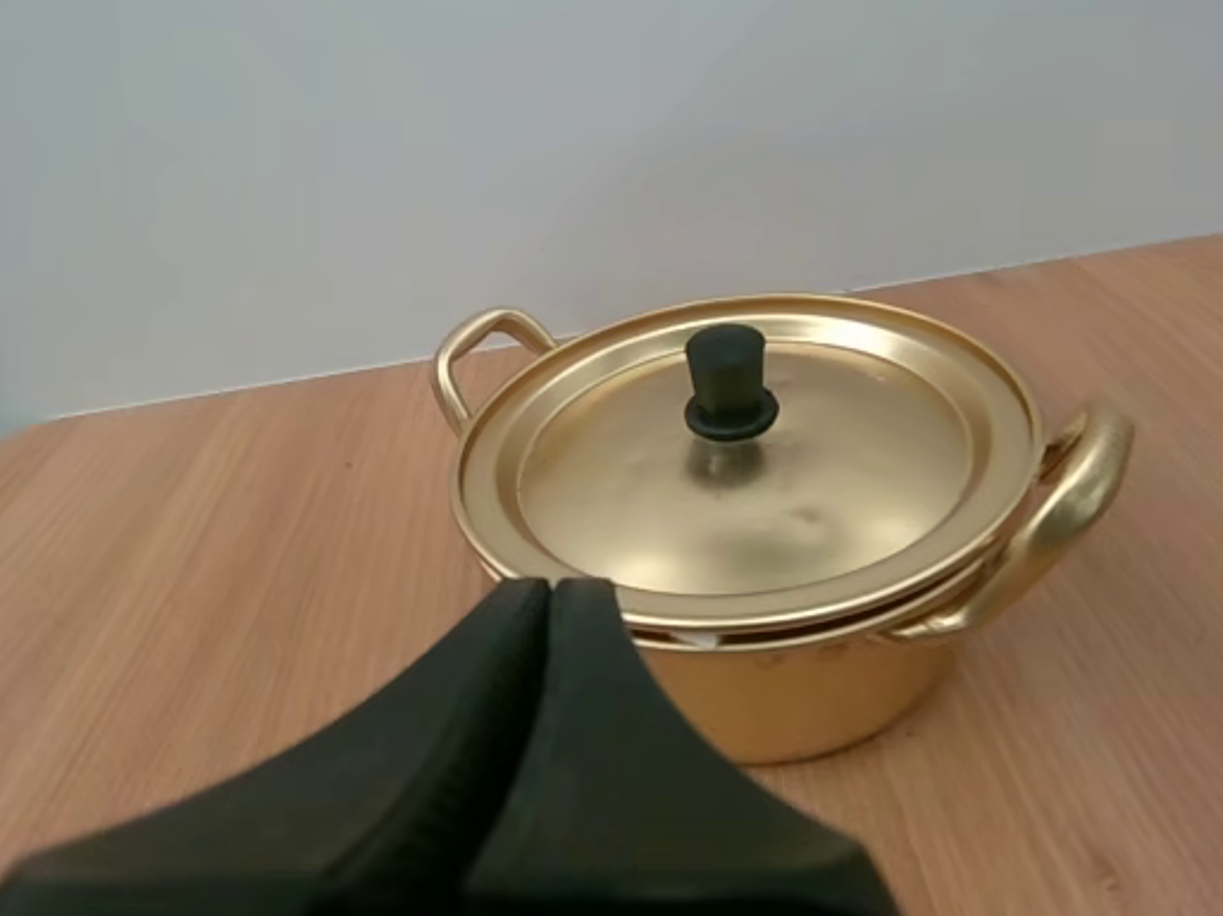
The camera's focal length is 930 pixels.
> Should the pot seen at (x=806, y=685) be slid right or left to be centred horizontally, assuming the camera doesn't move?
A: right B: left
B: left
> Measured from the camera's view, what's the offset of the pot seen at (x=806, y=685) from the knob seen at (x=730, y=382) in left/right, up/down and forward/back?
A: right: 1.6 centimetres, up: 7.2 centimetres and back: 2.9 centimetres B: right: 1.6 centimetres, down: 7.2 centimetres and back: 2.9 centimetres
B: right: 1.6 centimetres, down: 7.2 centimetres and back: 2.9 centimetres
> Does the knob seen at (x=730, y=382) have a width below 4.6 centimetres?
A: Yes B: No
A: Yes
